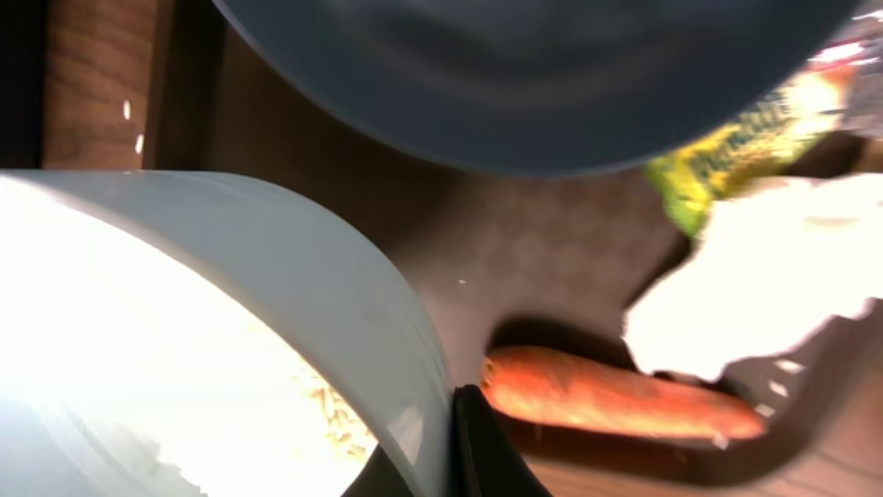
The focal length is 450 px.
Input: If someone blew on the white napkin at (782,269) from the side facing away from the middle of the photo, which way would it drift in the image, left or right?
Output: Left.
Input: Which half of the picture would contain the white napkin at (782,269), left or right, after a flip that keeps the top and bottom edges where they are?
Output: Left.
